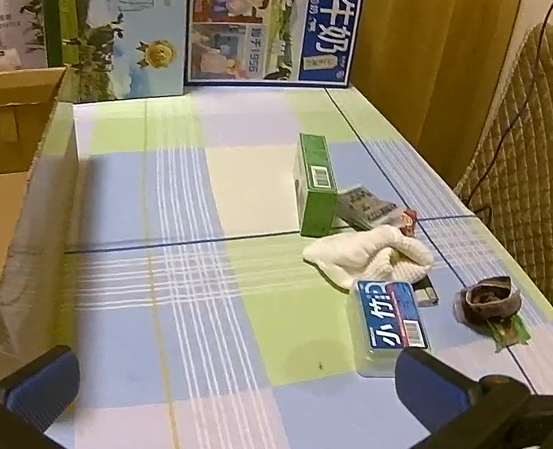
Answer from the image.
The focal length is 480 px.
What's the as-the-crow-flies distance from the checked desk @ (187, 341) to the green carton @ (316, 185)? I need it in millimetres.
Estimated: 195 millimetres.

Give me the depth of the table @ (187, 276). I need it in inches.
Depth: 16.9 inches.

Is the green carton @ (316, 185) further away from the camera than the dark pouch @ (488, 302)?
yep

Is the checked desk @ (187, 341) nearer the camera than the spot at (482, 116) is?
yep

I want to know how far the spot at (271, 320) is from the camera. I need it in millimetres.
It's about 404 millimetres away.

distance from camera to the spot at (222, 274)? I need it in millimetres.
438 millimetres or so.

